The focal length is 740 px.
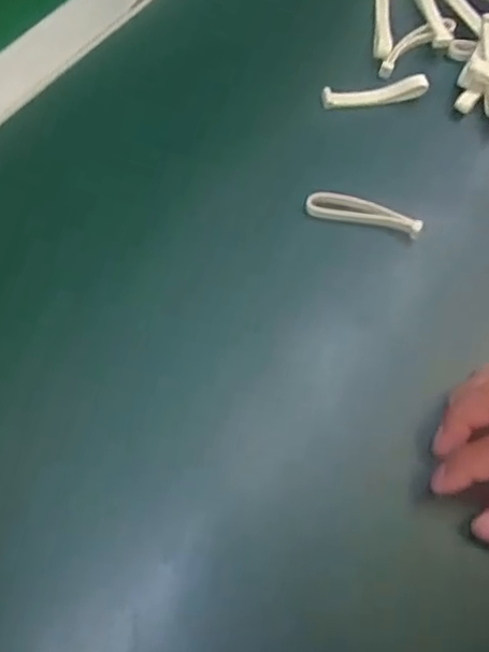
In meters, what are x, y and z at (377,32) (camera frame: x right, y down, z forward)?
(0.086, -0.191, 0.460)

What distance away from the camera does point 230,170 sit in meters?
0.47

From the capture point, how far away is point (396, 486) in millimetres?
493

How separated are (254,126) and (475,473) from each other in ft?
0.83

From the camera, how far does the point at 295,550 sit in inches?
18.84

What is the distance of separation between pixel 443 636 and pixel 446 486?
0.14 m

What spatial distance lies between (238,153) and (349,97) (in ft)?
0.26

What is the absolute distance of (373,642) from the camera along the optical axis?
0.45m

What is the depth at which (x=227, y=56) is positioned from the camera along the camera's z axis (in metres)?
0.47

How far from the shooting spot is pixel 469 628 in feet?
1.48

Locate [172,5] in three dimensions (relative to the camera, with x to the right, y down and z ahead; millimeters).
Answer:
(-47, -209, 460)

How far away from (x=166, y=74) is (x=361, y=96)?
0.413ft

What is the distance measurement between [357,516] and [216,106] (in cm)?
27.8

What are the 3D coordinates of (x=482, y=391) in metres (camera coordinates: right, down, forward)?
(0.114, 0.030, 0.365)

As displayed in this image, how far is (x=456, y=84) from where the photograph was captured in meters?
0.45

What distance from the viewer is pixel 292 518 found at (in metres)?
0.49

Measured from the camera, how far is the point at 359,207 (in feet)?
1.37
